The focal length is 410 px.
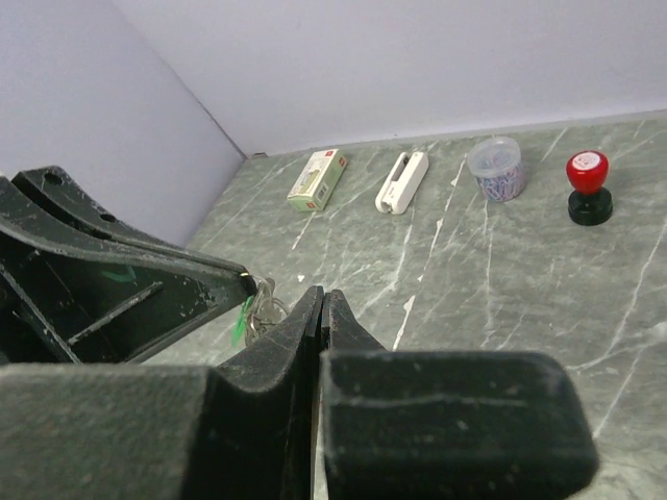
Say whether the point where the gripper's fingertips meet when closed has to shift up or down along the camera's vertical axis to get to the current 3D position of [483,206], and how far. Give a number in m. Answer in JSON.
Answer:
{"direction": "up", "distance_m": 0.067}

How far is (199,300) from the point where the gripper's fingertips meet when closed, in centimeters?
6.3

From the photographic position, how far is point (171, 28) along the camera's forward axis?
2.285ft

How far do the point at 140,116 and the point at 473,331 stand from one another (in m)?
0.678

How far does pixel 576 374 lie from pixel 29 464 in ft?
1.324

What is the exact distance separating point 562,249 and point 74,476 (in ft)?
1.546

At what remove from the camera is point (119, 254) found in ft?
0.554

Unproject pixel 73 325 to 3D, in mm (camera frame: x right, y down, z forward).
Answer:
(-118, 35, 179)

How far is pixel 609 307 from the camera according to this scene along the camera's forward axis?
14.60 inches

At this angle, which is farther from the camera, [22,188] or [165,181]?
[165,181]

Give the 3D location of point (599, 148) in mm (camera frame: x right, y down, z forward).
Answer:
(307, -117, 482)

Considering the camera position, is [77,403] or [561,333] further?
[561,333]

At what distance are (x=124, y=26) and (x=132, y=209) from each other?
0.320m

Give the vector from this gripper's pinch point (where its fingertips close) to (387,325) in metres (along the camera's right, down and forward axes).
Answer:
(0.056, 0.073, 0.321)

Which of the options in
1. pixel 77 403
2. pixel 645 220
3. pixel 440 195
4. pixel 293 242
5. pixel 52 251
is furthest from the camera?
pixel 293 242

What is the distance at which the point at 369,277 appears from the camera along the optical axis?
52.8 centimetres

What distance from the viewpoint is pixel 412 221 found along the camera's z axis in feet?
1.812

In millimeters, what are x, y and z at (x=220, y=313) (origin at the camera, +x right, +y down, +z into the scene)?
(-51, 28, 174)

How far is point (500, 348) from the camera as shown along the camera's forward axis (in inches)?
15.54

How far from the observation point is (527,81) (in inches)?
21.02

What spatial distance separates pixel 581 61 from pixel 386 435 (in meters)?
0.587

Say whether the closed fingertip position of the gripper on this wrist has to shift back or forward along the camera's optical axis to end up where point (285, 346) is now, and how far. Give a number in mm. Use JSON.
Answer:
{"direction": "back", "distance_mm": 59}

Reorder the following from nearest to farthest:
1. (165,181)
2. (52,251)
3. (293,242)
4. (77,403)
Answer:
(77,403) → (52,251) → (293,242) → (165,181)

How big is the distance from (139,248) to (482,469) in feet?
0.588

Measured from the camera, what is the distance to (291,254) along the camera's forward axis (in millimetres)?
628

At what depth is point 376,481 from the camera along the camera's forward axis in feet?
0.092

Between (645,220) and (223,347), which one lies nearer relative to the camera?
(645,220)
